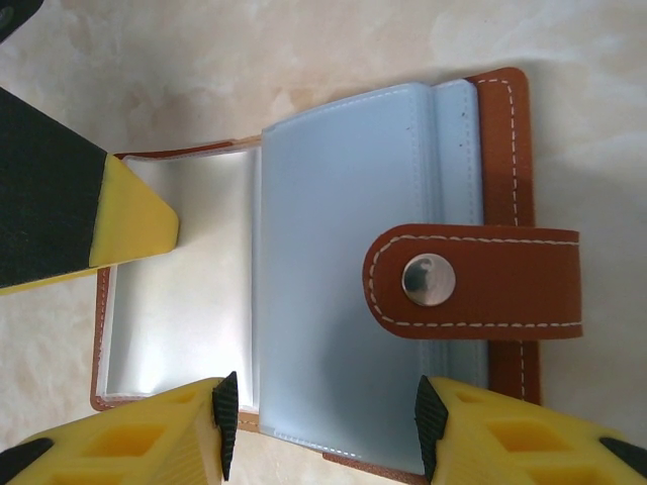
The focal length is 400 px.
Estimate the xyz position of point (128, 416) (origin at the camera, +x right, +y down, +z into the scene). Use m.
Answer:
(-0.035, 0.031, 0.071)

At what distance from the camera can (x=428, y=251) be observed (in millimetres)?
83

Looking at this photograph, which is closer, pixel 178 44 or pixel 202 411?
pixel 202 411

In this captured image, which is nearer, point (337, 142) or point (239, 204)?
point (337, 142)

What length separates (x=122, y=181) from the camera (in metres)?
0.13

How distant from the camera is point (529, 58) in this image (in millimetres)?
103

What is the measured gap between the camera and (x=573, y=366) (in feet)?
0.31

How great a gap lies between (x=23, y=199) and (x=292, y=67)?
9.3cm

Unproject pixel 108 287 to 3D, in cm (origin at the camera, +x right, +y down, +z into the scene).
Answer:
(-8.5, 1.6, 15.6)

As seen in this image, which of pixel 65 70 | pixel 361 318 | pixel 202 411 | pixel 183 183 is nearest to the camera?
pixel 202 411

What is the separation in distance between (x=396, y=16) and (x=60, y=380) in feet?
0.74

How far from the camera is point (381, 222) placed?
4.02 inches

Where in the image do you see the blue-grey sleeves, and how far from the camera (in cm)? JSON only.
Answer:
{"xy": [338, 273], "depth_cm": 10.8}

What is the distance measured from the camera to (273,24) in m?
0.15

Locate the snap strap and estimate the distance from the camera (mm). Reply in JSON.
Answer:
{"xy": [475, 281], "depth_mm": 80}

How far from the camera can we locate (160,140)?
0.17 m

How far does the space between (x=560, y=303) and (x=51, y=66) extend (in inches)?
10.89

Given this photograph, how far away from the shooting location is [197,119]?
163mm

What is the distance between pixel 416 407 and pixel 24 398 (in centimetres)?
22.9
